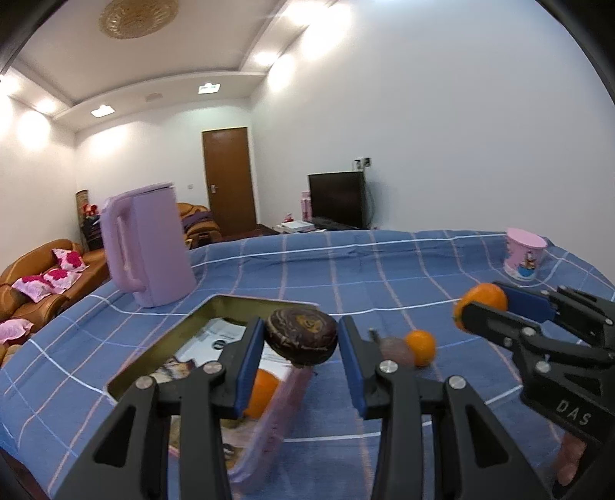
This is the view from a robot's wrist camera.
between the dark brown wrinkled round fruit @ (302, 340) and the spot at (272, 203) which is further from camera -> spot at (272, 203)
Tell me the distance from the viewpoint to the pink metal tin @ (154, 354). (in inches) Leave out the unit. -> 7.8
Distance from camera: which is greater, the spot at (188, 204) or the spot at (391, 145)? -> spot at (188, 204)
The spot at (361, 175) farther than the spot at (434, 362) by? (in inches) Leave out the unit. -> 53.5
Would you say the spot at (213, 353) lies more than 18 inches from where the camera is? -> no
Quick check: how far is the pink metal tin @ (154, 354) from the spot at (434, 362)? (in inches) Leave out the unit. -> 11.6
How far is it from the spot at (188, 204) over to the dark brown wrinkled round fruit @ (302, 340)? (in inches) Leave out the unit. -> 161.5
